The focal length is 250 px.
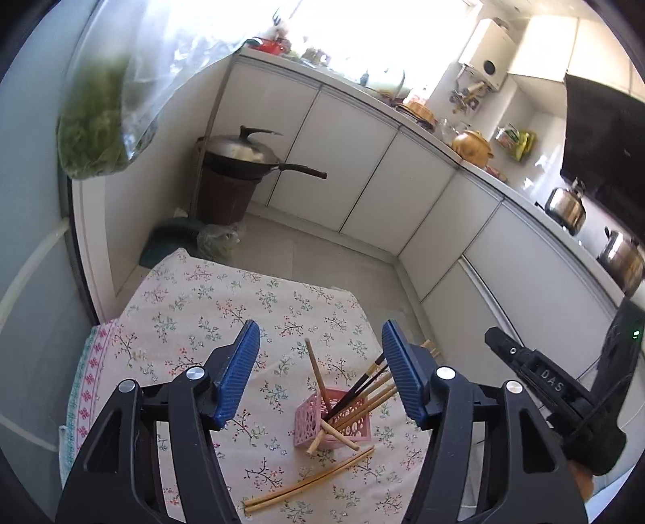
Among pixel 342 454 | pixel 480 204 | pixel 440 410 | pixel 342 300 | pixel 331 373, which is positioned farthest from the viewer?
pixel 480 204

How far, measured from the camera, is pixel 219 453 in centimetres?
24.3

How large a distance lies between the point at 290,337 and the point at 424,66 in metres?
1.837

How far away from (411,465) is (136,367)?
497mm

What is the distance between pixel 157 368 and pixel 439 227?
1270 mm

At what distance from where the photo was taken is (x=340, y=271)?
1.222 meters

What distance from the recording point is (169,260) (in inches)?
18.73

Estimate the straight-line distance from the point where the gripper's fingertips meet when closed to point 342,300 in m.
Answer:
0.480

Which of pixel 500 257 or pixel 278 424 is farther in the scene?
pixel 500 257

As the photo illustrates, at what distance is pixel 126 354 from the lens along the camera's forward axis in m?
0.275

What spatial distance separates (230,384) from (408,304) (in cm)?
128.5

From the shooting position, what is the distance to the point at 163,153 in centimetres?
60.5

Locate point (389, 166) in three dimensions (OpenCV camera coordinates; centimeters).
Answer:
(32.3, -46.7, 110.6)

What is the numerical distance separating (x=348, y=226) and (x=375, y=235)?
17.2 cm

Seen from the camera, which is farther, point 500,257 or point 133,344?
point 500,257

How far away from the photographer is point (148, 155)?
50.9cm

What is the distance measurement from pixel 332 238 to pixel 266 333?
97.1 cm

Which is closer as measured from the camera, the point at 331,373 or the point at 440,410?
the point at 440,410

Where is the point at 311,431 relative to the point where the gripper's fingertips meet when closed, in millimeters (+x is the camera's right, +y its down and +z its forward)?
(-14, 181, 135)

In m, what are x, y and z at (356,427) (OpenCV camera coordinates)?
(0.048, 0.232, 0.293)

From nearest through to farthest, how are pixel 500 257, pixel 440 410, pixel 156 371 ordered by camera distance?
pixel 440 410, pixel 156 371, pixel 500 257

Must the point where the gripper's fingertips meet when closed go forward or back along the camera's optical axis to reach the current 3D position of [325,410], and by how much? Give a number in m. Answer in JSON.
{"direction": "forward", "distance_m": 0.179}

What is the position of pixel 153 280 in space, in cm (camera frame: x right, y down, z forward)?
(-34.0, 3.4, 41.6)

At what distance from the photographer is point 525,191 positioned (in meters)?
1.145

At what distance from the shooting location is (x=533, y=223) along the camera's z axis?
0.651m

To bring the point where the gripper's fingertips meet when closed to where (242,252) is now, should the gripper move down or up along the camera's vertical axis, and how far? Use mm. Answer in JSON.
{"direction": "up", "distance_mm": 82}

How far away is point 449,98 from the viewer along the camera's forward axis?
4.289 ft
